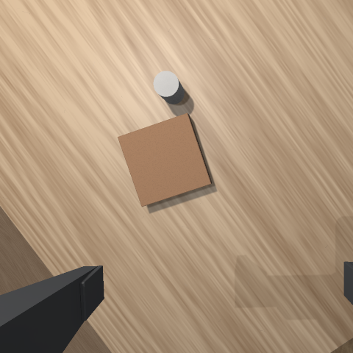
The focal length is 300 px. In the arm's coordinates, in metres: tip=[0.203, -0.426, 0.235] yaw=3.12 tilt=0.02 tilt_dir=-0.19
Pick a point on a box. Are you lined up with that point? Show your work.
Box: at (164, 159)
Where the gripper would land: (224, 193)
Error right in the image ≈ -0.083 m
Error up in the image ≈ 0.052 m
Image right, in the arm's axes = (cos(yaw), sin(yaw)) = (cos(3.12), sin(3.12)) = (-1.000, 0.022)
Image up, in the arm's axes = (-sin(yaw), cos(yaw)) = (-0.022, -1.000)
Move = error right · image right + error up · image up = -0.083 · (-1.000, 0.022) + 0.052 · (-0.022, -1.000) = (0.082, -0.054) m
Goal = tip + move = (0.203, -0.426) + (0.082, -0.054) = (0.285, -0.480) m
Length of the move = √(0.082² + (-0.054)²) = 0.098 m
Lined up (within 0.02 m)? 0.098 ≥ 0.02, so no
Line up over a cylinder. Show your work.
Cylinder: at (168, 87)
Where the gripper would land: (224, 193)
Error right in the image ≈ -0.070 m
Error up in the image ≈ 0.146 m
Image right, in the arm's axes = (cos(yaw), sin(yaw)) = (cos(3.12), sin(3.12)) = (-1.000, 0.022)
Image up, in the arm's axes = (-sin(yaw), cos(yaw)) = (-0.022, -1.000)
Move = error right · image right + error up · image up = -0.070 · (-1.000, 0.022) + 0.146 · (-0.022, -1.000) = (0.067, -0.148) m
Goal = tip + move = (0.203, -0.426) + (0.067, -0.148) = (0.270, -0.574) m
Length of the move = √(0.067² + (-0.148)²) = 0.162 m
Lined up before moving (within 0.02 m)? 0.162 ≥ 0.02, so no
